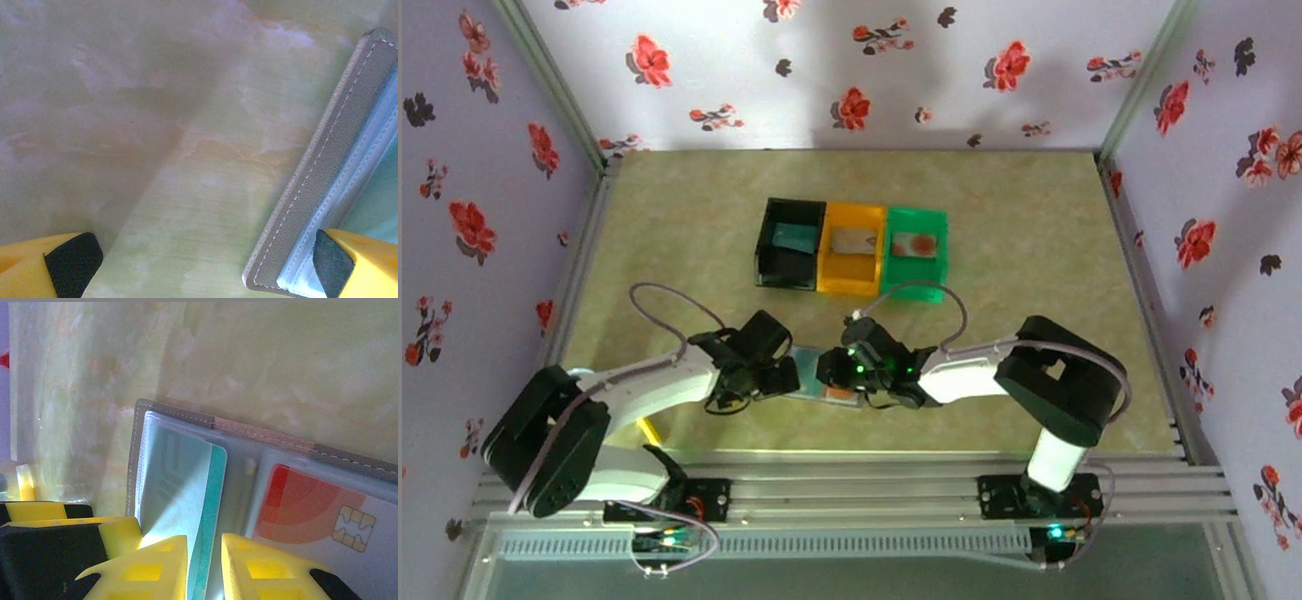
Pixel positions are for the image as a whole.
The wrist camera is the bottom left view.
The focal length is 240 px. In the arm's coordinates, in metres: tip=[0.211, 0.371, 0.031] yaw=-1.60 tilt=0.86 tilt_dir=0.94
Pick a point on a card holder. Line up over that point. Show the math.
Card holder: at (186, 417)
Spot straight below the gripper: (233, 534)
Gap right in the image ≈ -0.028 m
Gap up in the image ≈ 0.054 m
Image right, in the arm's axes = (cos(yaw), sin(yaw)) = (cos(-1.60), sin(-1.60)) = (-0.029, -1.000)
Image up, in the arm's axes = (-sin(yaw), cos(yaw)) = (1.000, -0.029)
Move = gap right * image right + gap up * image up = -0.028 * (-0.029, -1.000) + 0.054 * (1.000, -0.029) = (0.055, 0.026) m
Target = tip + move = (0.211, 0.371) + (0.055, 0.026) = (0.266, 0.397) m
Distance to move = sqrt(0.055^2 + 0.026^2) = 0.061 m
Already lined up (within 0.02 m)? 0.061 >= 0.02, so no
